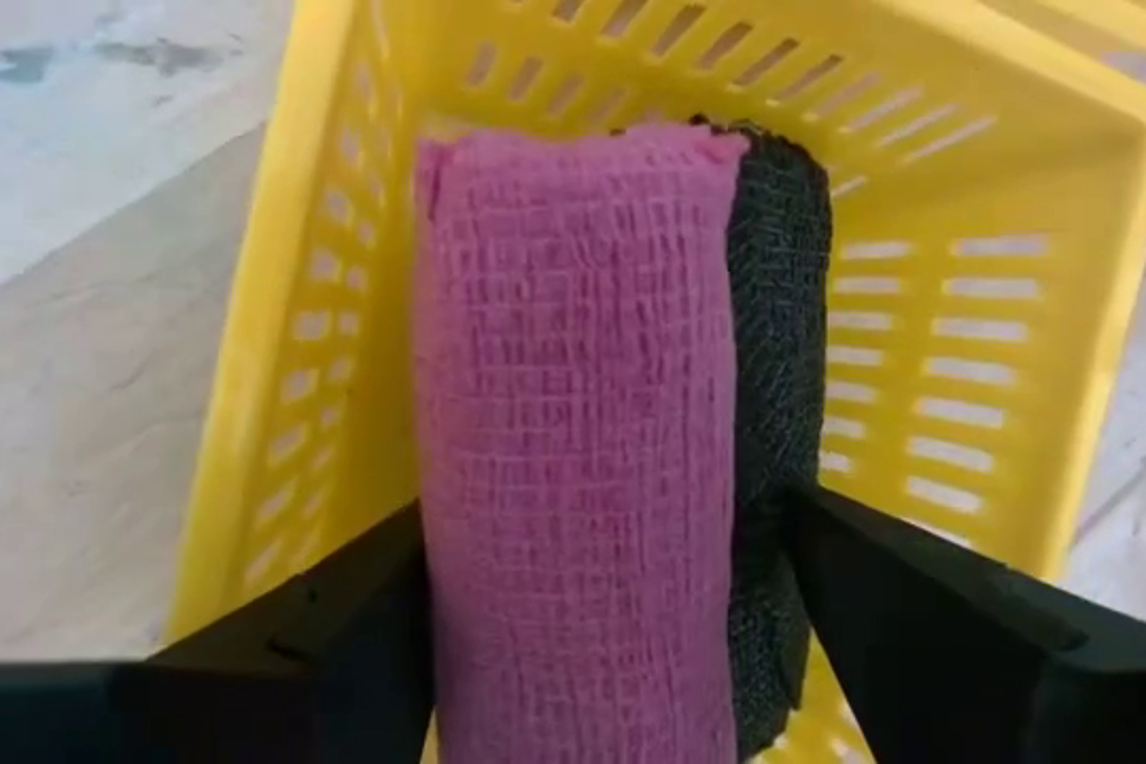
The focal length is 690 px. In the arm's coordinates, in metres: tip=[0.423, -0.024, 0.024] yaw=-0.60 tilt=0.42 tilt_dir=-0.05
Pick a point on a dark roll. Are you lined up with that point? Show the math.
Dark roll: at (771, 533)
Going straight down, the gripper lands at: (627, 509)
Gap right in the image ≈ 0.015 m
Gap up in the image ≈ -0.001 m
Image right, in the arm's axes = (cos(yaw), sin(yaw)) = (cos(-0.60), sin(-0.60)) = (0.825, -0.565)
Image up, in the arm's axes = (-sin(yaw), cos(yaw)) = (0.565, 0.825)
Move = gap right * image right + gap up * image up = 0.015 * (0.825, -0.565) + (-0.001) * (0.565, 0.825) = (0.012, -0.009) m
Target = tip + move = (0.423, -0.024) + (0.012, -0.009) = (0.435, -0.033) m
Distance to move = sqrt(0.012^2 + (-0.009)^2) = 0.015 m
Lined up (within 0.02 m)? 0.015 < 0.02, so yes
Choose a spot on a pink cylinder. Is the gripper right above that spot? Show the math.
Pink cylinder: at (569, 383)
Going straight down, the gripper lands at: (627, 509)
Gap right in the image ≈ -0.022 m
Gap up in the image ≈ 0.025 m
Image right, in the arm's axes = (cos(yaw), sin(yaw)) = (cos(-0.60), sin(-0.60)) = (0.825, -0.565)
Image up, in the arm's axes = (-sin(yaw), cos(yaw)) = (0.565, 0.825)
Move = gap right * image right + gap up * image up = -0.022 * (0.825, -0.565) + 0.025 * (0.565, 0.825) = (-0.004, 0.033) m
Target = tip + move = (0.423, -0.024) + (-0.004, 0.033) = (0.419, 0.009) m
Distance to move = sqrt((-0.004)^2 + 0.033^2) = 0.033 m
Lined up (within 0.02 m)? 0.033 >= 0.02, so no
